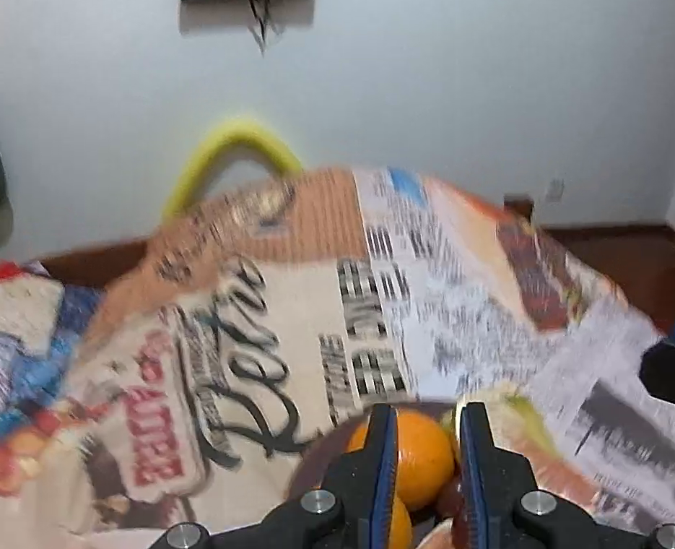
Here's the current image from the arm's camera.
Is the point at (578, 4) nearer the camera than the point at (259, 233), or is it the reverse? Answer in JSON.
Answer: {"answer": "point at (259, 233)"}
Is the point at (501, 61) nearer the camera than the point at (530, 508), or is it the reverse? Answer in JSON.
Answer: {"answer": "point at (530, 508)"}
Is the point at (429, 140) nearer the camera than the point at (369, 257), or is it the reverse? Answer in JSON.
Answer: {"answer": "point at (369, 257)"}
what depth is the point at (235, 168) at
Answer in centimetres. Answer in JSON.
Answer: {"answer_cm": 141}
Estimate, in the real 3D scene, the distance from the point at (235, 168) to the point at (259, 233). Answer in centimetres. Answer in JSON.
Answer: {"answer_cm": 94}
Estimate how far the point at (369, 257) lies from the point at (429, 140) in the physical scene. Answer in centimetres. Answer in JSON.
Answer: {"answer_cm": 109}
